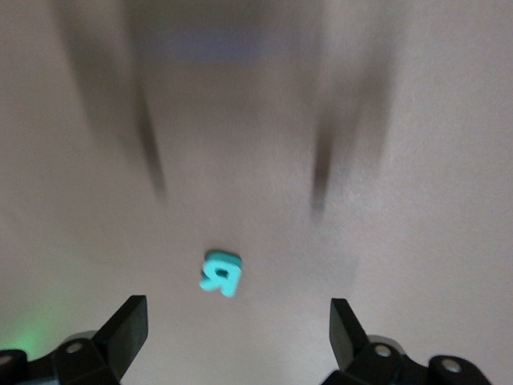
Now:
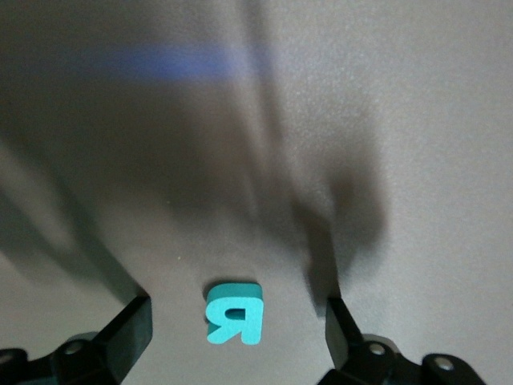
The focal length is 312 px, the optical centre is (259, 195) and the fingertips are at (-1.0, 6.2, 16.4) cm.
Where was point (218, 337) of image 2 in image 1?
[207, 285]
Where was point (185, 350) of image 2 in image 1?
[182, 288]
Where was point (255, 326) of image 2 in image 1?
[232, 284]
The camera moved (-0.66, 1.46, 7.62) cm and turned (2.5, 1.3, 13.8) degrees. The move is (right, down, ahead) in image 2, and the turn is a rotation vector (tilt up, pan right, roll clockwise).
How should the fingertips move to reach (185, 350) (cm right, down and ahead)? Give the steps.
Same point in image 1: (182, 288)
Lens distortion: small
Corrected for the turn = (182, 288) rotated by (-2.5, -1.3, -13.8) degrees = (200, 320)
Shift in y = 320 - 350 = -30 px
Pixels from centre = 320 - 195 = 125 px
Depth = (focal length * move down - pixels from centre * move ahead) / shift = (312 * 1.46 - 125 * 7.62) / (-30) = (455.52 - 952.5) / (-30) = -496.98 / (-30) = 16.6 cm
Right of the camera = (x - centre x) * depth / focal length = (185 - 259) * 16.6 / 312 = -3.9 cm
Down from the camera = (y - centre y) * depth / focal length = (350 - 195) * 16.6 / 312 = 8.2 cm
From the fingertips = (right, down, depth) - fingertips = (-3.9, 8.2, 16.6) - (-1.0, 6.2, 16.4) = (-2.9, 2.0, 0.2) cm
Between the fingers? no
